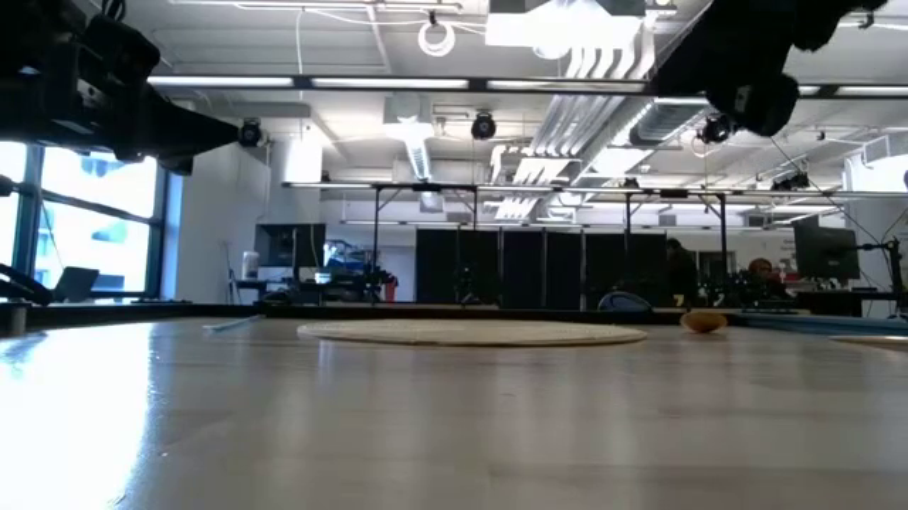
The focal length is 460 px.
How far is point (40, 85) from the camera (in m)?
0.31
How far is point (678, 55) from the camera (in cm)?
28.2
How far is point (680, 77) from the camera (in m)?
0.28
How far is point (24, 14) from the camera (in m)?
0.38
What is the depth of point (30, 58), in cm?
39.1
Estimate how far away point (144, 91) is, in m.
0.38
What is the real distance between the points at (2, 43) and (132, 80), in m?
0.09
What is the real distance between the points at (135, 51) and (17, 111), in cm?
10.0
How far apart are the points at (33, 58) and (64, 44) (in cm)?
12.2
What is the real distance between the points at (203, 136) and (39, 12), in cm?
16.5
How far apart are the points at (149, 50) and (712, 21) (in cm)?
45.5
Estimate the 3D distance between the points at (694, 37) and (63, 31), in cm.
50.7
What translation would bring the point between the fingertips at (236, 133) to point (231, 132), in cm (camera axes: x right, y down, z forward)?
-0.1, 0.0, -0.5
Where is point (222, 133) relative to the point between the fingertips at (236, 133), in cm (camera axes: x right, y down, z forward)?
-0.9, 0.2, -0.8
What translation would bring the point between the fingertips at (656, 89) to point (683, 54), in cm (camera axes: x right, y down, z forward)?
1.3, -1.8, -0.9
